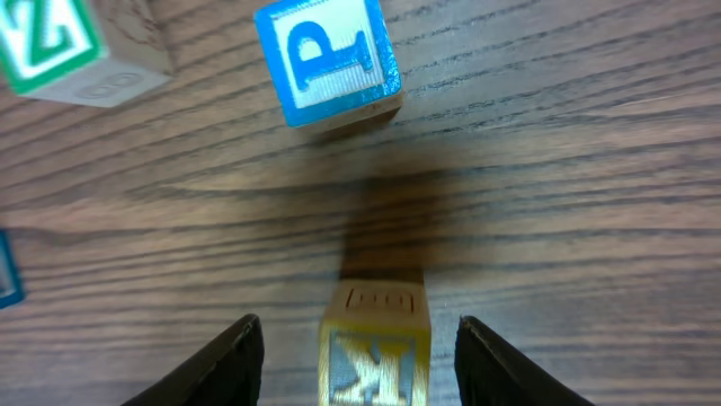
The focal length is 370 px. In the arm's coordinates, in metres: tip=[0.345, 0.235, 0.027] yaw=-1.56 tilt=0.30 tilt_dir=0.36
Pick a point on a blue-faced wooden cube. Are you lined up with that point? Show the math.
Blue-faced wooden cube: pixel (323, 35)
Spot straight below the gripper: (356, 335)
Gap right in the image ≈ -0.008 m
Gap up in the image ≈ 0.075 m
Image right, in the arm's axes = (cos(yaw), sin(yaw)) = (cos(-1.56), sin(-1.56)) = (0.011, -1.000)
Image up, in the arm's axes = (-sin(yaw), cos(yaw)) = (1.000, 0.011)
Move = gap right * image right + gap up * image up = -0.008 * (0.011, -1.000) + 0.075 * (1.000, 0.011) = (0.075, 0.009) m
New position = tip + move = (0.345, 0.235) + (0.075, 0.009) = (0.420, 0.244) m
Distance to move = sqrt(0.075^2 + 0.009^2) = 0.076 m
Lined up (within 0.02 m)? 0.076 >= 0.02, so no
